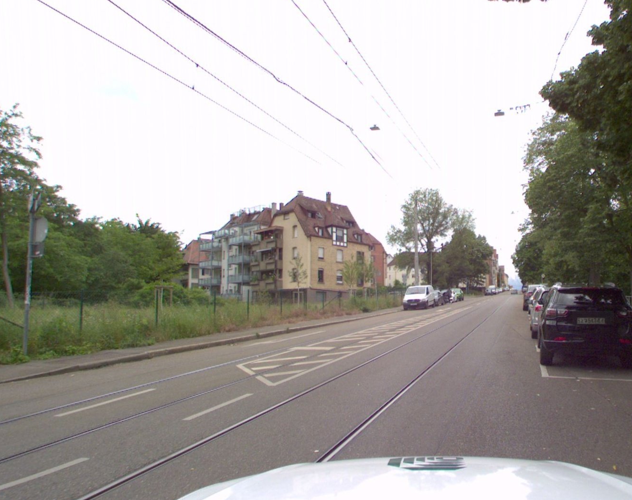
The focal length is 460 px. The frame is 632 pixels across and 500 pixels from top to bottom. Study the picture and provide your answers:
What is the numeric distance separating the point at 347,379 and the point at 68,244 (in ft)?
190

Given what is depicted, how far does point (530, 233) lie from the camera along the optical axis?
106 ft

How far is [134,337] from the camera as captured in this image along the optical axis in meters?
14.5

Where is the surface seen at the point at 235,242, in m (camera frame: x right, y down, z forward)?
(-11.54, -0.97, 76.74)

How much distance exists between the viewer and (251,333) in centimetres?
1758

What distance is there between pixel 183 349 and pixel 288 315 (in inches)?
384

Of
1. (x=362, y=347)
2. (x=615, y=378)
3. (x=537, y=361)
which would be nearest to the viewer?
(x=615, y=378)

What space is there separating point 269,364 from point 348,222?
63773mm

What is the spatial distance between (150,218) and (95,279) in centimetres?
2570

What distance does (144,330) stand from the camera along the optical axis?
15312mm

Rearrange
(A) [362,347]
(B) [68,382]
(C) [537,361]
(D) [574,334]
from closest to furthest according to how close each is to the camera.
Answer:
(D) [574,334] < (C) [537,361] < (B) [68,382] < (A) [362,347]

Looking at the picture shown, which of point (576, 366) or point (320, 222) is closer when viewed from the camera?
point (576, 366)

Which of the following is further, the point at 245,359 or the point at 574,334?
the point at 245,359

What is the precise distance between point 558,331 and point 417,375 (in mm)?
2716

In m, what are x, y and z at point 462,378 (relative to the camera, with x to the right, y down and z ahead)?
(2.42, 2.09, 7.19)

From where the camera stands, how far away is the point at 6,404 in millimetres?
7677

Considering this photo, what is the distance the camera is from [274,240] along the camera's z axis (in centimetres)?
6859

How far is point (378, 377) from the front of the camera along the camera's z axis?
25.2 feet

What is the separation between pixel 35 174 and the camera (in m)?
41.0

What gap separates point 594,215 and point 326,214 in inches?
2142

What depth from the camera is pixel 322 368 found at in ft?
29.4

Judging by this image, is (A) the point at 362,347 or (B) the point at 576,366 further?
(A) the point at 362,347

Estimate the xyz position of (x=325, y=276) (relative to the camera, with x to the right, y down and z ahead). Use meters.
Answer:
(1.85, 3.71, 66.10)
